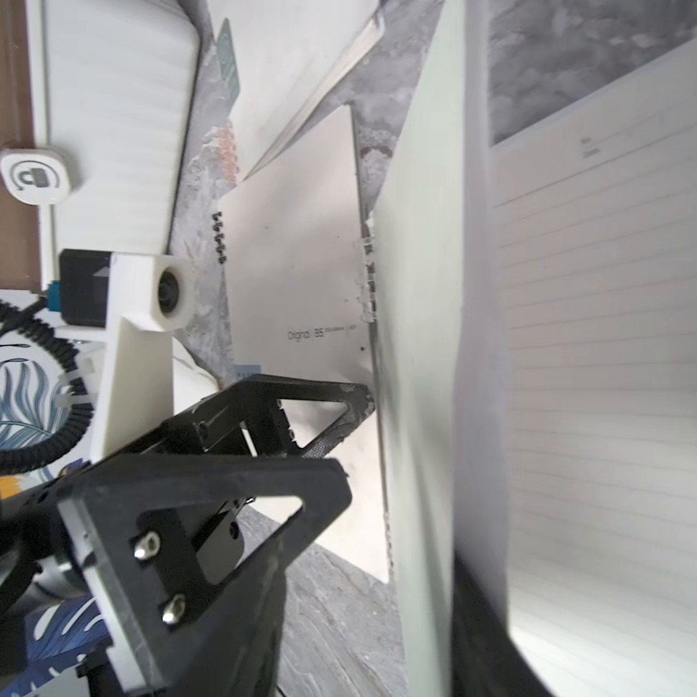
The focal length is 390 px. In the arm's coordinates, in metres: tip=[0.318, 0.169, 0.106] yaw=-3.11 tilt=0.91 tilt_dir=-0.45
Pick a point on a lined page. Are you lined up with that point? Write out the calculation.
Lined page: at (633, 362)
Spot straight below the gripper: (542, 461)
Error right in the picture ≈ 0.029 m
Error up in the picture ≈ 0.042 m
Picture right, in the arm's axes = (cos(yaw), sin(yaw)) = (cos(-3.11), sin(-3.11)) = (-1.000, -0.032)
Picture up, in the arm's axes = (-sin(yaw), cos(yaw)) = (0.032, -1.000)
Move = error right × picture right + error up × picture up = 0.029 × (-1.000, -0.032) + 0.042 × (0.032, -1.000) = (-0.028, -0.043) m
Goal = tip + move = (0.318, 0.169) + (-0.028, -0.043) = (0.290, 0.126) m
Length of the move = √((-0.028)² + (-0.043)²) = 0.051 m
Lined up (within 0.02 m)? 0.051 ≥ 0.02, so no
